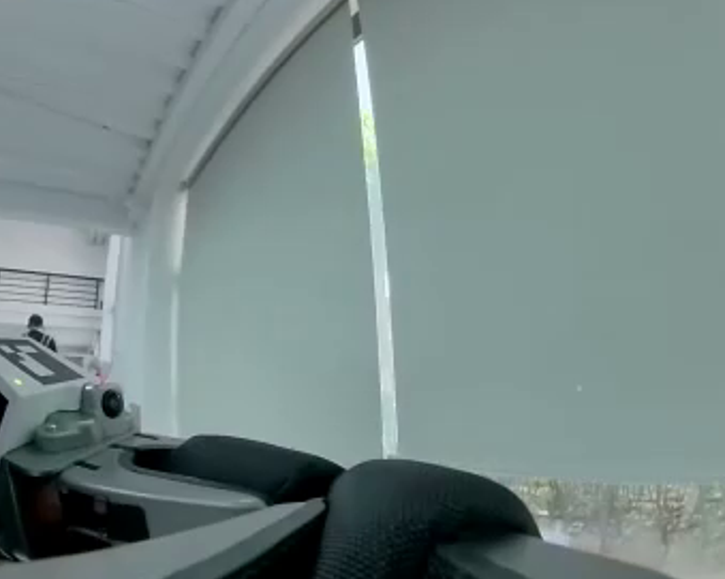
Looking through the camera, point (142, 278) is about 227 cm away.
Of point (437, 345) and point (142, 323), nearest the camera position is point (437, 345).
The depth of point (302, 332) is 104 cm.
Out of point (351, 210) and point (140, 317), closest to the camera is point (351, 210).
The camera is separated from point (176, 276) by 226 cm.
